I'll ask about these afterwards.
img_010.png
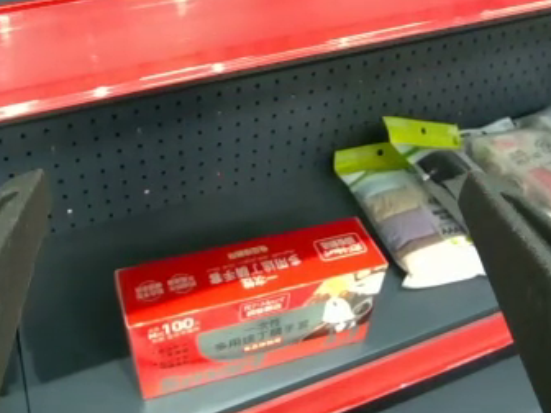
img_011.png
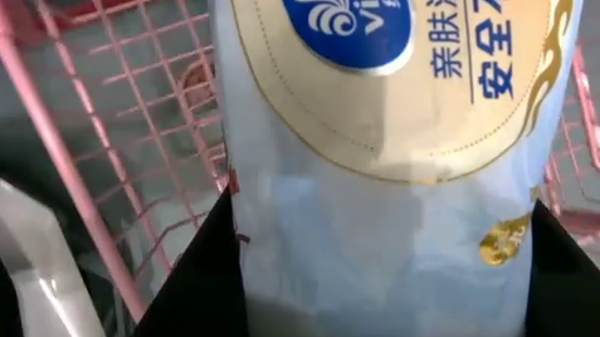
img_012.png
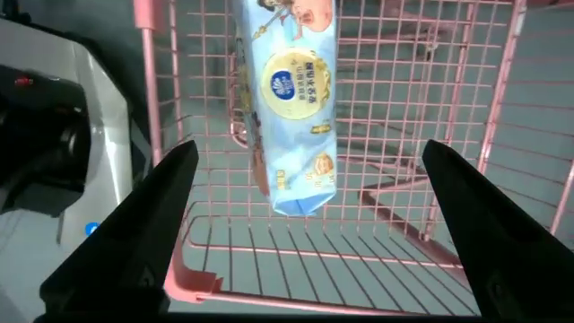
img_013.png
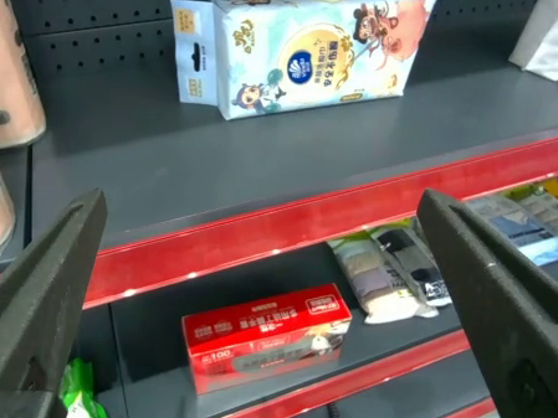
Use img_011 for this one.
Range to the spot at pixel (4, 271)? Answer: Close to 26.4 inches.
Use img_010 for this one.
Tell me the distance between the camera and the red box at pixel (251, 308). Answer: 18.3 inches, roughly.
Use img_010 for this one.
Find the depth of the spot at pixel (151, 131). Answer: I'd say 25.2 inches.
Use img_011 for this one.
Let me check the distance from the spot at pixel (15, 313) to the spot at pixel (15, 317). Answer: Just about 0.3 inches.
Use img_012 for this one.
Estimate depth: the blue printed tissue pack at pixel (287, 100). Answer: It's about 9.5 inches away.
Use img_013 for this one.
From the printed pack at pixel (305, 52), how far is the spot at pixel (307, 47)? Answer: About 0.2 inches.
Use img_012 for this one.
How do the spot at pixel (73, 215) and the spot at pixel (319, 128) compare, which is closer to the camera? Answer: The spot at pixel (319, 128) sits closer.
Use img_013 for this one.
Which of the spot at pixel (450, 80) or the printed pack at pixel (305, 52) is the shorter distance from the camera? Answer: It's the printed pack at pixel (305, 52).
